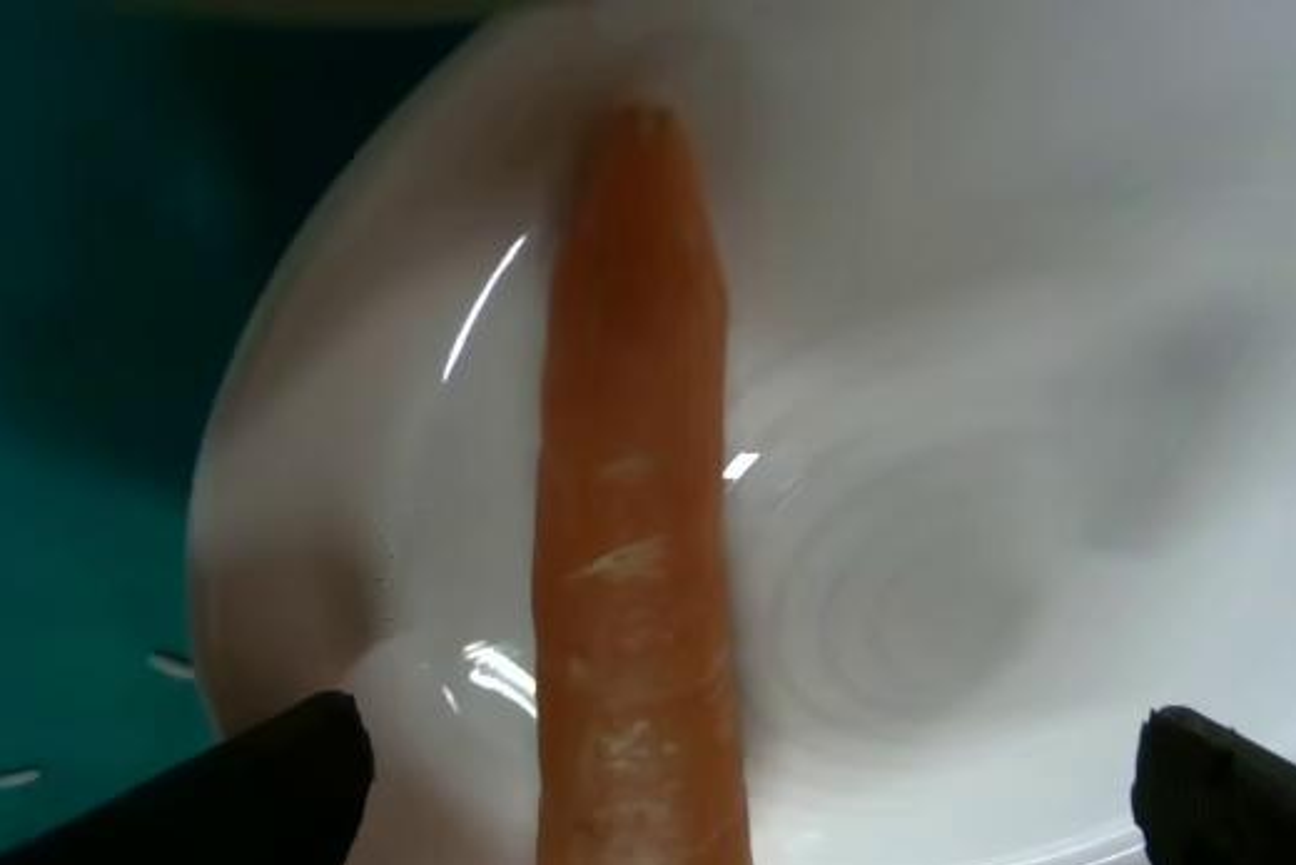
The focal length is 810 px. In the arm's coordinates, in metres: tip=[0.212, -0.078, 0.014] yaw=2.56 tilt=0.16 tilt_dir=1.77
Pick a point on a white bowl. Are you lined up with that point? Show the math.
White bowl: at (1132, 235)
Where the gripper would land: (745, 727)
Gap right in the image ≈ 0.045 m
Gap up in the image ≈ 0.052 m
Image right, in the arm's axes = (cos(yaw), sin(yaw)) = (cos(2.56), sin(2.56)) = (-0.836, 0.549)
Image up, in the arm's axes = (-sin(yaw), cos(yaw)) = (-0.549, -0.836)
Move = gap right × image right + gap up × image up = 0.045 × (-0.836, 0.549) + 0.052 × (-0.549, -0.836) = (-0.066, -0.019) m
Goal = tip + move = (0.212, -0.078) + (-0.066, -0.019) = (0.146, -0.097) m
Length of the move = √((-0.066)² + (-0.019)²) = 0.069 m
Lined up (within 0.02 m)? 0.069 ≥ 0.02, so no
